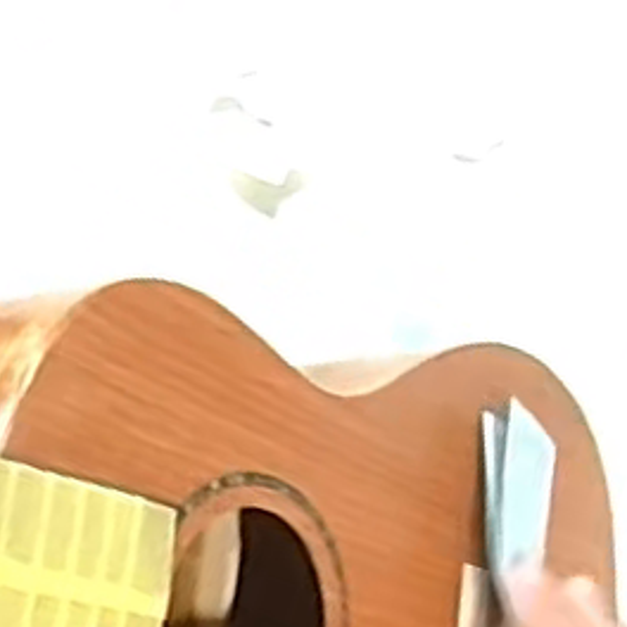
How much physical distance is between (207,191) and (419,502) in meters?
0.266

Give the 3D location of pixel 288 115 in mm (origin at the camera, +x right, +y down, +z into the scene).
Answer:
(-11, -90, 632)

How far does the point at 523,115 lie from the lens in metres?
0.634

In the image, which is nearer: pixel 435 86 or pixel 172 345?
pixel 172 345

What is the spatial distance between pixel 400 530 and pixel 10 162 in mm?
326

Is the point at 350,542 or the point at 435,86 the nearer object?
the point at 350,542

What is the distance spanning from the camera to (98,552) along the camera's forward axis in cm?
29.4

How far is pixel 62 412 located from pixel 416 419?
0.123 meters

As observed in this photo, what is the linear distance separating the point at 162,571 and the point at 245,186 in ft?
1.067

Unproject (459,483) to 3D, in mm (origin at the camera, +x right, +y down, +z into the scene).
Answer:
(43, 50, 407)

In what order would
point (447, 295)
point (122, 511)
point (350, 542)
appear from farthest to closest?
point (447, 295), point (350, 542), point (122, 511)

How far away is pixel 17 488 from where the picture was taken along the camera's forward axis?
0.916 ft

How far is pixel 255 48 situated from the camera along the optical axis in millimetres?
654

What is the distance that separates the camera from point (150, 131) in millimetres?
631

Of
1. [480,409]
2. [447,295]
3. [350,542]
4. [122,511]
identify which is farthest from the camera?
[447,295]

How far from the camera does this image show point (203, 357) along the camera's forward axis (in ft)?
1.091

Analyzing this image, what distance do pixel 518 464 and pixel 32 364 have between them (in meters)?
0.175

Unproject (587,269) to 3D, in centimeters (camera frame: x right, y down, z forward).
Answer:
(12.0, -1.9, 60.5)

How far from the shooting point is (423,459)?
0.388m

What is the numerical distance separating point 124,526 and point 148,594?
0.054 feet

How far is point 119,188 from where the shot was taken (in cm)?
62.2

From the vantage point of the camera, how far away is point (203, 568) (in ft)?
1.373
